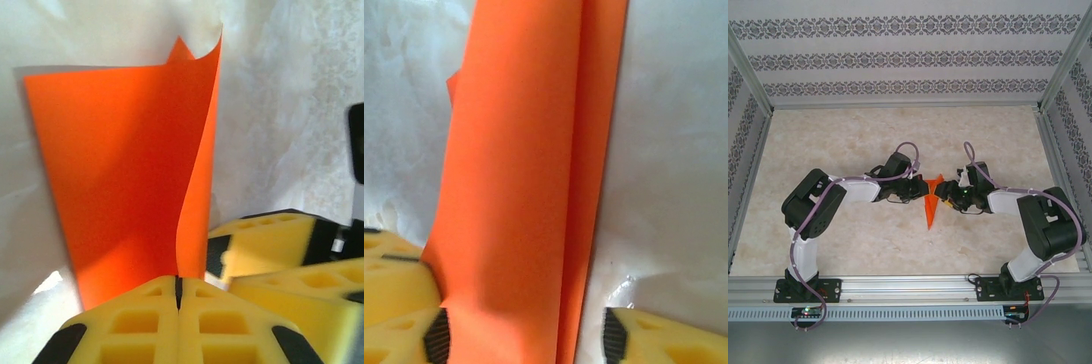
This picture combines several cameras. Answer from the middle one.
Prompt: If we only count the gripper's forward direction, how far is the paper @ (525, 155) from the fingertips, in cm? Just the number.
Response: 1.5

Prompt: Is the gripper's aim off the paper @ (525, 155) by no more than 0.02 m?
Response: nope

